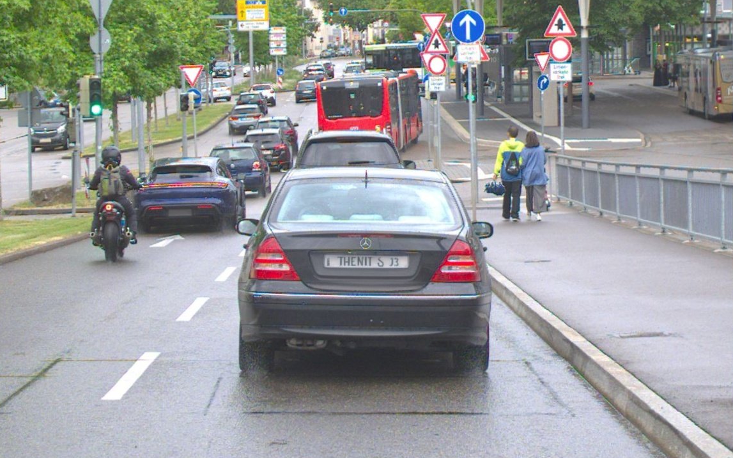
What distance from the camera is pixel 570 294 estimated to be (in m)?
20.2

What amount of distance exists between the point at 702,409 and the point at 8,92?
102ft

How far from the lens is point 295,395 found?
13484 mm

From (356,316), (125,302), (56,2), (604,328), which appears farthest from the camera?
(56,2)

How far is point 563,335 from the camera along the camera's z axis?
56.3 feet

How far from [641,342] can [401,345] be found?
2.32 metres

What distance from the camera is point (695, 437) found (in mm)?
10503

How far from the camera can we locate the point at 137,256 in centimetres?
3032

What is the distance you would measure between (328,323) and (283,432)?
196cm

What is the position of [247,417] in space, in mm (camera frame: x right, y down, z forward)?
(-681, 1073, 12579)

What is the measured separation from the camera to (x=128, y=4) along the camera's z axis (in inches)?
1858

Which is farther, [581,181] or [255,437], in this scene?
[581,181]

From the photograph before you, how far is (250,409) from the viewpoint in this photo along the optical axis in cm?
1306

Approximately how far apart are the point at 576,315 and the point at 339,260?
4696 millimetres

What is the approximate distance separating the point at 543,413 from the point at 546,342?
464 centimetres

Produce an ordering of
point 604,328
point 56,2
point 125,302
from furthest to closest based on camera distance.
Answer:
point 56,2 > point 125,302 > point 604,328

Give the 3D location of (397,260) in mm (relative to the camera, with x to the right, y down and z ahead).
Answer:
(194, 196, 13662)

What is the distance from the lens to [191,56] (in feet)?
211

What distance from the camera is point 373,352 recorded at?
45.3 ft

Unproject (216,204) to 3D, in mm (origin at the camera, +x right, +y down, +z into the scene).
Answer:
(-2720, -433, 39619)

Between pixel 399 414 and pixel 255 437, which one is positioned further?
pixel 399 414

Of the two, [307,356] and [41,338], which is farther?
[41,338]

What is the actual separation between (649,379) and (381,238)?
6.20 feet
